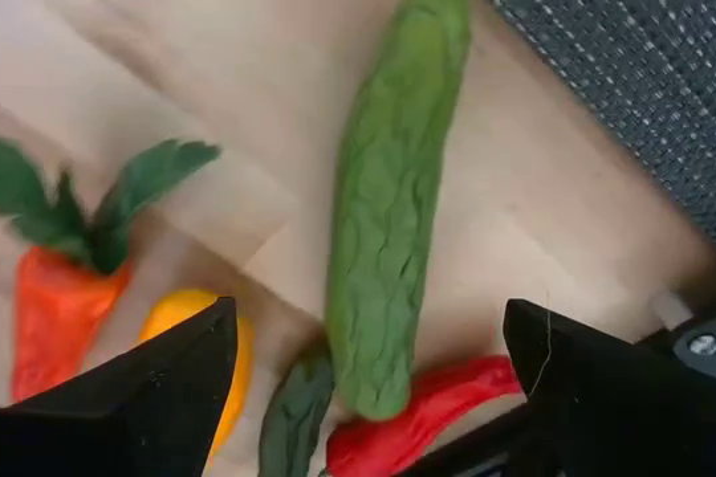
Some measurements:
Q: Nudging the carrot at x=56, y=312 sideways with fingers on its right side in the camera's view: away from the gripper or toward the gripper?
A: away from the gripper
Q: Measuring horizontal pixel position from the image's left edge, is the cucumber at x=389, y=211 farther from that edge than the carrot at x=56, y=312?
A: yes
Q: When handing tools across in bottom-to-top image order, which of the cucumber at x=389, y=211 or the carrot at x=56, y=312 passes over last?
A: the cucumber
